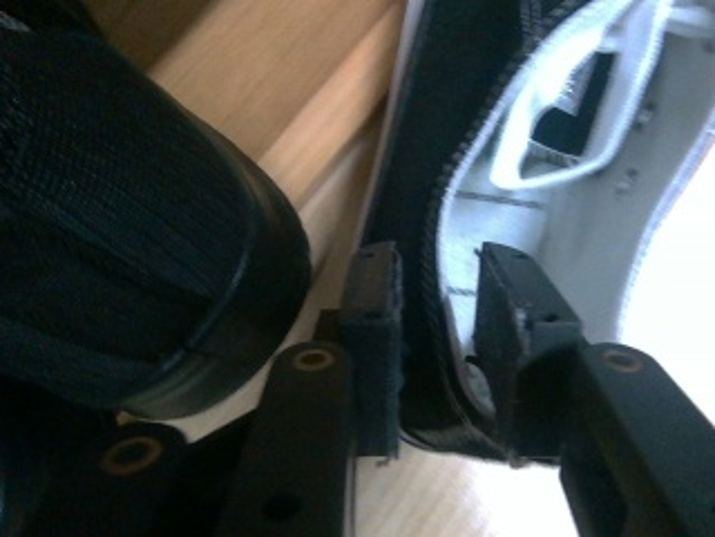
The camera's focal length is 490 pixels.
Question: what is distance of the spot at (x=684, y=253) to the camera
Answer in a sentence.
Answer: From the lens, the spot at (x=684, y=253) is about 16.0 cm away.

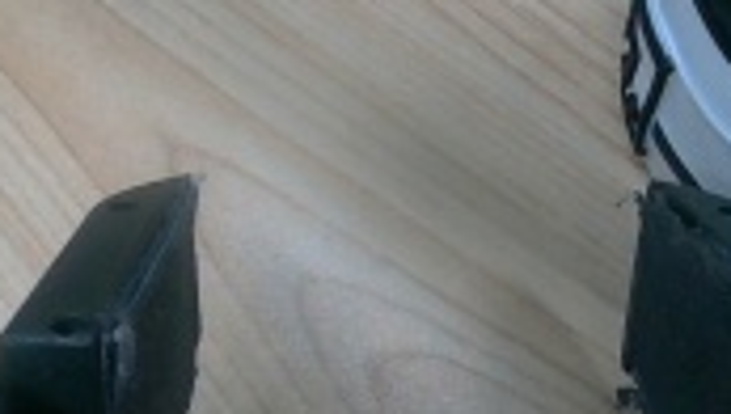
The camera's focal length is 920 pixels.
Question: what is distance of the spot at (x=534, y=340) to the camera
Answer in a sentence.
Answer: From the lens, the spot at (x=534, y=340) is about 11.8 cm away.

